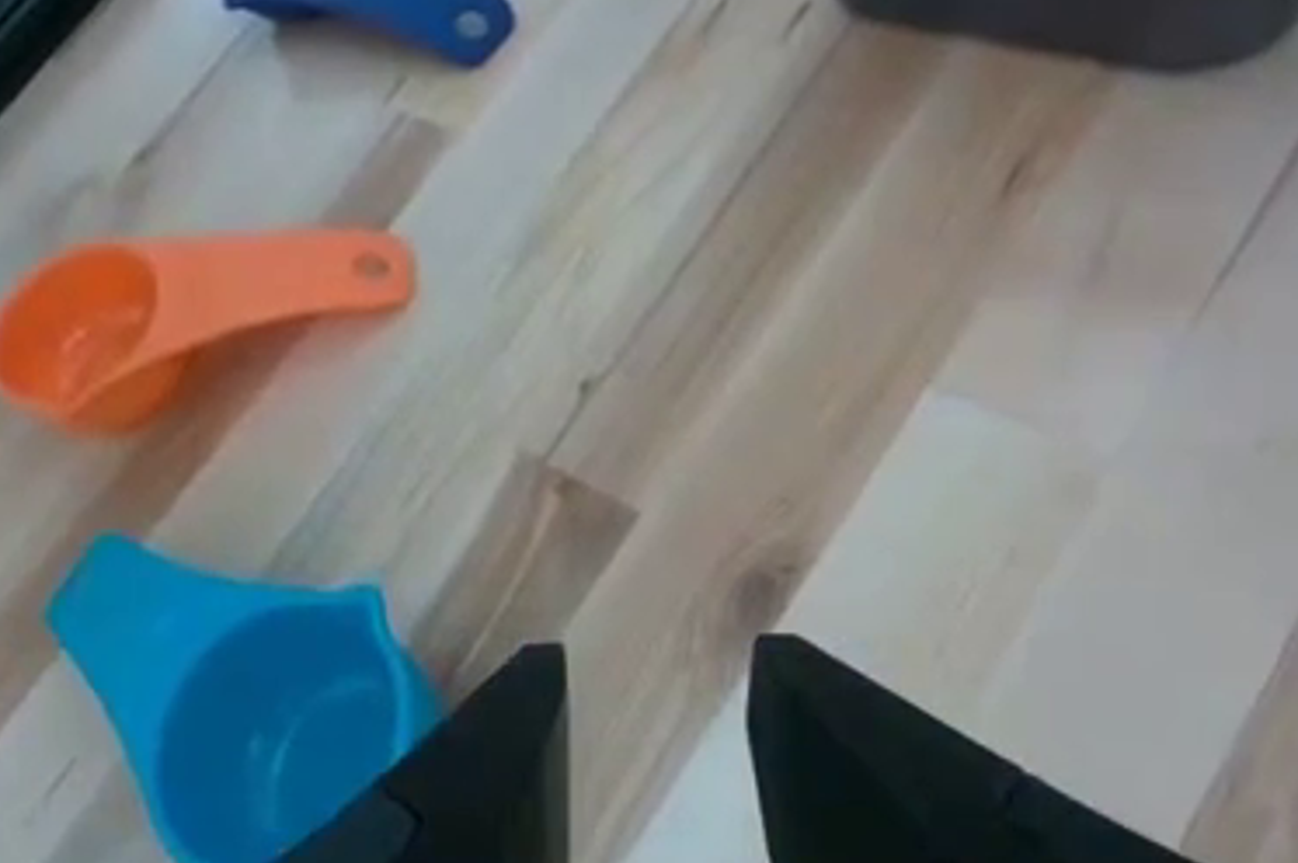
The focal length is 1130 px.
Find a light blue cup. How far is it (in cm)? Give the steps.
Location: (255, 683)
Endpoints: (119, 738), (380, 598)
Apparent size = √((380 − 119)² + (738 − 598)²) = 296 px
Physical size ≈ 7.1 cm
Distance from the camera = focal length × physical size ÷ apparent size = 1130 × 7.1 ÷ 296 = 27.1 cm
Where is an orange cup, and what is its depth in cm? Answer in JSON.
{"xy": [88, 339], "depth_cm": 36.3}
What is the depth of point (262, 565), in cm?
31.1
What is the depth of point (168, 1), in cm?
46.0
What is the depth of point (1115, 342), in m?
0.251
